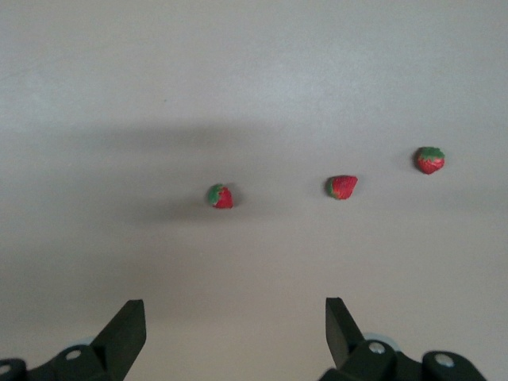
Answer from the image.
Query: Identify whether the end effector should move up or down in the wrist image to point at the red strawberry at [219, 194].
Result: Move up in the image.
Query: Please say if the red strawberry at [219, 194] is on the left or right of the tool.
Result: The answer is left.
Query: How far forward, along the gripper's axis, is the red strawberry at [219, 194] from the tips of the jaws?
Result: 243 millimeters forward.
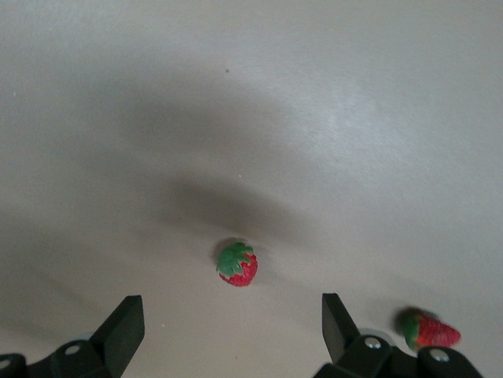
Query: How far forward, along the gripper's axis, is the strawberry at [236, 264] from the tips of the jaws?
Result: 60 millimeters forward.
